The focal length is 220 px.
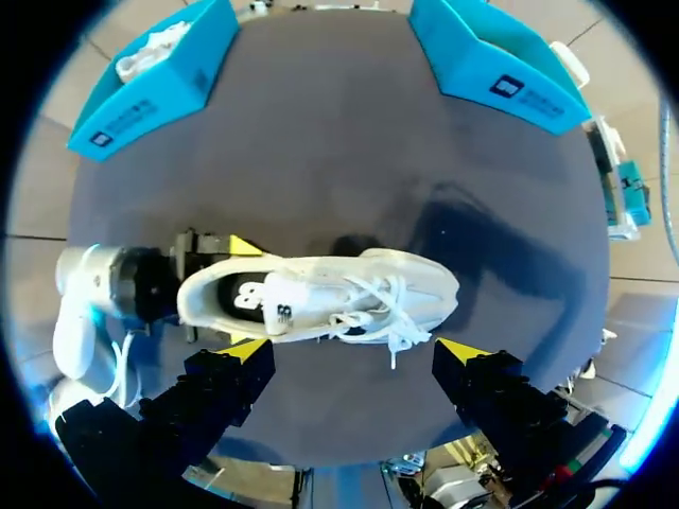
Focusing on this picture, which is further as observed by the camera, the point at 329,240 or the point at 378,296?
the point at 329,240

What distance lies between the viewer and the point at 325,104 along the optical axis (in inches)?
10.55

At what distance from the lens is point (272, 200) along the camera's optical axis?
26.4 centimetres

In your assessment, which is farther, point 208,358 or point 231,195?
point 231,195

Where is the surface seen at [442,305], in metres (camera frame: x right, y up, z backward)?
(0.096, -0.048, -0.225)

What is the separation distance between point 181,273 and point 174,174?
183 mm

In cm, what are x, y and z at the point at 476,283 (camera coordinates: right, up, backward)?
(18.0, -3.3, -29.3)

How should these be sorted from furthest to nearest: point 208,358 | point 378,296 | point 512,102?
point 512,102
point 378,296
point 208,358

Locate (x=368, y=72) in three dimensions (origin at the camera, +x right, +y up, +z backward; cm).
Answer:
(2.4, 31.4, -27.3)

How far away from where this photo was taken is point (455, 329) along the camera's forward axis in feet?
0.95

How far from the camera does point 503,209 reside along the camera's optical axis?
0.30 metres

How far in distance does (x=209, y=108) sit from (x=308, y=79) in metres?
0.17

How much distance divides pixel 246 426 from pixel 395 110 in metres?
0.55

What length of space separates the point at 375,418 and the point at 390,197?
0.32 m

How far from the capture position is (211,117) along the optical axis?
25.0 centimetres

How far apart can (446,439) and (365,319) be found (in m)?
0.35

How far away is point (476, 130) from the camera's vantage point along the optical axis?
29.0 cm

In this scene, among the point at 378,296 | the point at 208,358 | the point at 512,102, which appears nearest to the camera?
the point at 208,358

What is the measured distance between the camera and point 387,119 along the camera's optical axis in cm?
27.6

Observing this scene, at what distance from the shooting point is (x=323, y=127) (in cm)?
26.8

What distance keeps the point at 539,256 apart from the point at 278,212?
1.444ft

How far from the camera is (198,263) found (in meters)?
0.21

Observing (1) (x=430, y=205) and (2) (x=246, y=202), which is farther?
(1) (x=430, y=205)
